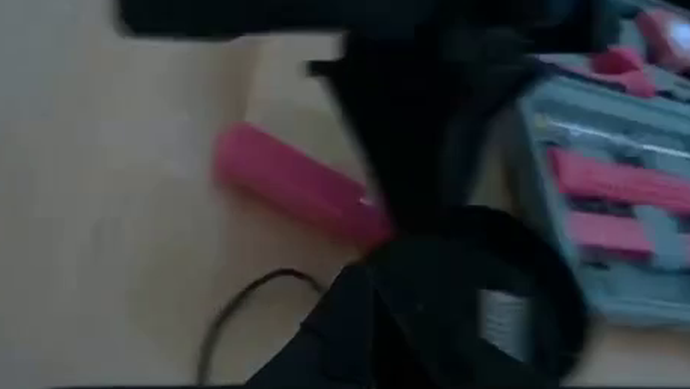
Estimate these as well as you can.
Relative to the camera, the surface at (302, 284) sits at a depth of 18 cm.
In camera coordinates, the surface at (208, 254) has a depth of 18 cm.
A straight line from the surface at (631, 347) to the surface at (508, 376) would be 21 cm long.
